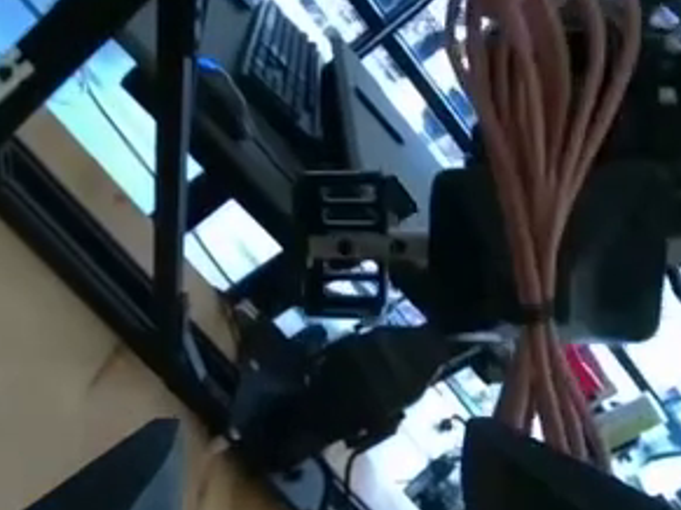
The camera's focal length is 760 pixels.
From the viewpoint, the spot at (279, 85) is farther than the spot at (391, 391) by approximately 49.4 cm.
In this photo, of the spot at (216, 338) and the spot at (181, 340), the more distant one is the spot at (216, 338).
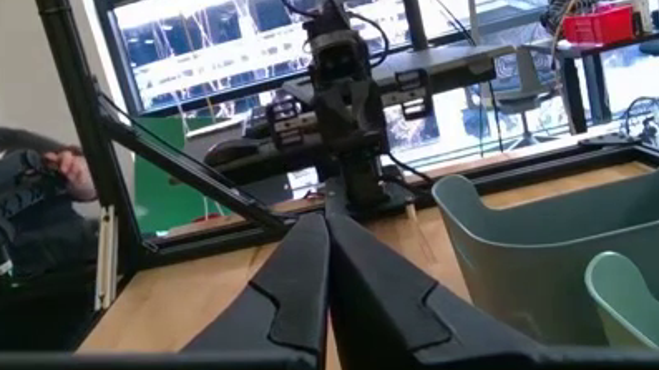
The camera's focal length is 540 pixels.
From the viewpoint, the spot at (193, 88) is farther than the spot at (357, 289) by approximately 349.9 cm.
In this photo, of the spot at (538, 53) and the spot at (153, 327), the more distant one is the spot at (538, 53).
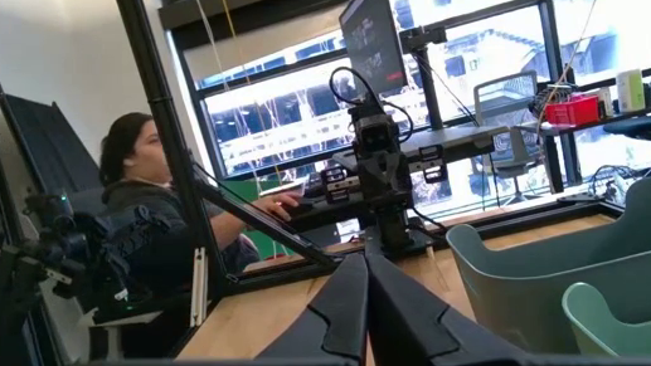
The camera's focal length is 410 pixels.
From the viewpoint, the spot at (257, 89) is farther than the spot at (553, 137) by approximately 119.0 cm.
In this photo, of the spot at (200, 16) and the spot at (23, 117), the more distant one is the spot at (200, 16).
